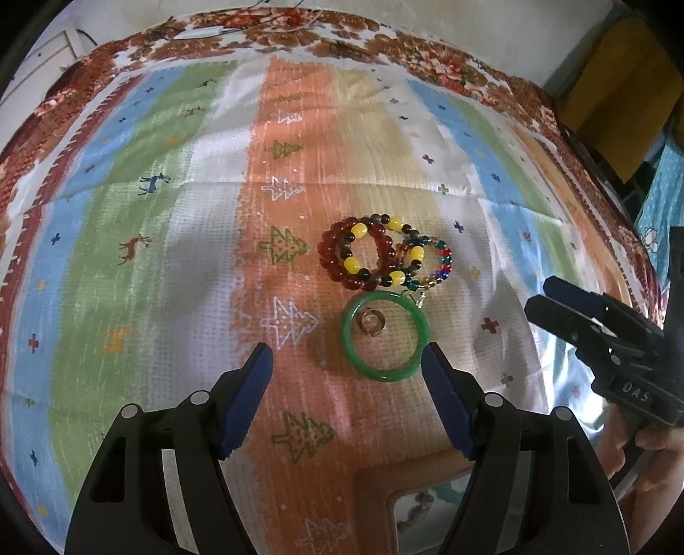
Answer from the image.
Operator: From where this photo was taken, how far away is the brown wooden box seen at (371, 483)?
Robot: 0.127 metres
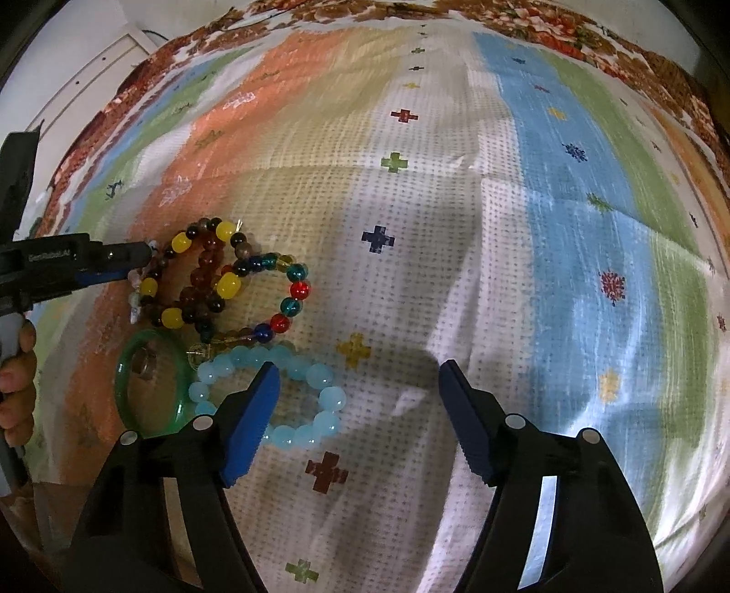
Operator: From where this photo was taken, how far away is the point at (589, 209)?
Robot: 0.134 metres
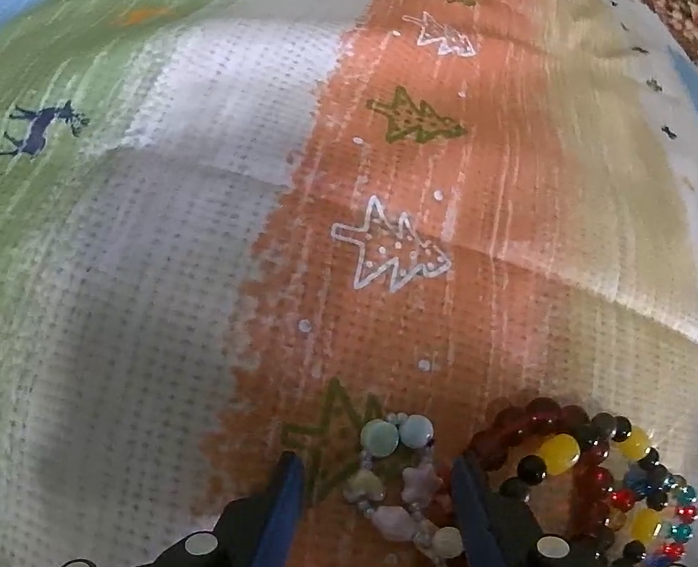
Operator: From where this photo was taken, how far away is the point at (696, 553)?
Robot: 0.127 metres
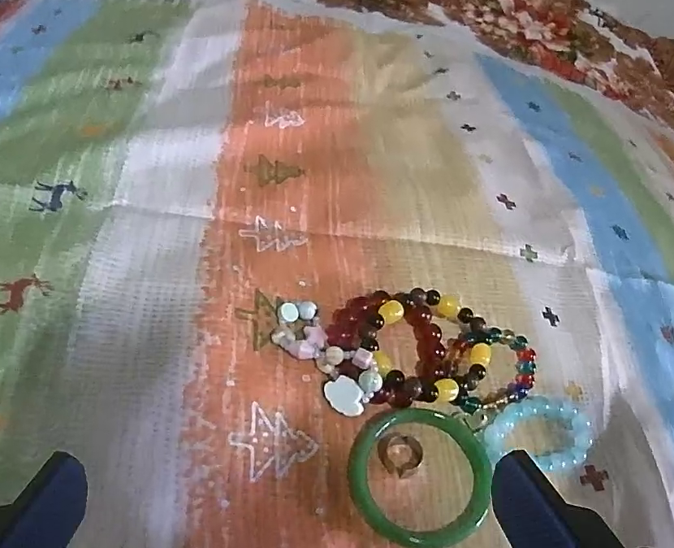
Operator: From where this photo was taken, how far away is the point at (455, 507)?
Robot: 0.222 metres
